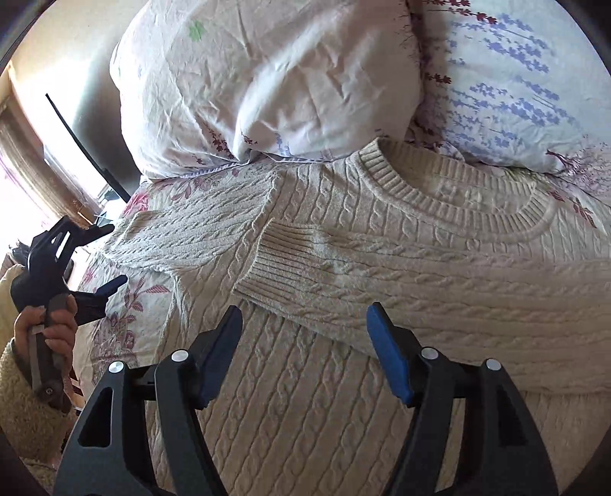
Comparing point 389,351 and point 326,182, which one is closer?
point 389,351

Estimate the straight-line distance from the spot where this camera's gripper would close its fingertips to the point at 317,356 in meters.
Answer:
0.041

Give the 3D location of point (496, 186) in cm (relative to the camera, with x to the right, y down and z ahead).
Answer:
(19.2, -6.2, 17.4)

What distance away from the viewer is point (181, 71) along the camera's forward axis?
7.12 inches

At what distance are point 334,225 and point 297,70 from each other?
14.6 cm

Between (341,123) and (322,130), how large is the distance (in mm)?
21

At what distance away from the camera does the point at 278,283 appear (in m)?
0.187

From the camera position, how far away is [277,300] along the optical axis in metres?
0.178

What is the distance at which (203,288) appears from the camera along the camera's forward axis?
7.87 inches

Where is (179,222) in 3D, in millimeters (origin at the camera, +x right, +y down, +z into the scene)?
(-174, -35, 292)

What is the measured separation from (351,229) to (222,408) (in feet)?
0.589

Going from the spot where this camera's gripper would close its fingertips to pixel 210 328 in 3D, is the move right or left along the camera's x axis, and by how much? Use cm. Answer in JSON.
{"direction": "left", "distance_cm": 7.8}

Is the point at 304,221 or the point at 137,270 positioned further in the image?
the point at 137,270

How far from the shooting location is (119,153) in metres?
0.581

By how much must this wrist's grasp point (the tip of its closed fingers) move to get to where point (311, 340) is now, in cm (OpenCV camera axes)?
(0.3, 2.8, 2.5)

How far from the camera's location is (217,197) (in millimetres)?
282

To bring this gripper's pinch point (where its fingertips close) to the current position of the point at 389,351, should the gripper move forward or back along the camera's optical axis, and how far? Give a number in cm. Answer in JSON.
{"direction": "back", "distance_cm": 4.6}

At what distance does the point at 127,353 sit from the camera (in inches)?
7.60

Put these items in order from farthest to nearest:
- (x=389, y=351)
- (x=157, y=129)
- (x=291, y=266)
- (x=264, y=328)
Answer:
(x=157, y=129) > (x=291, y=266) > (x=264, y=328) > (x=389, y=351)

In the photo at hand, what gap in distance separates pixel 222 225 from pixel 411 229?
0.629 feet

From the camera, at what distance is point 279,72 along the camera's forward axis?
169 millimetres

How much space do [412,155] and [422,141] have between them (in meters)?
0.033

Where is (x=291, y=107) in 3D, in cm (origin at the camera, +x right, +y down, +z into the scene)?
(-1.3, -13.3, 19.6)

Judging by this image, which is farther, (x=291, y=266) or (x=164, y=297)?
(x=164, y=297)

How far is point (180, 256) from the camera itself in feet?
0.803

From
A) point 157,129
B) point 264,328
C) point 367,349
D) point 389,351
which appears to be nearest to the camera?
point 389,351

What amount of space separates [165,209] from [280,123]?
236 millimetres
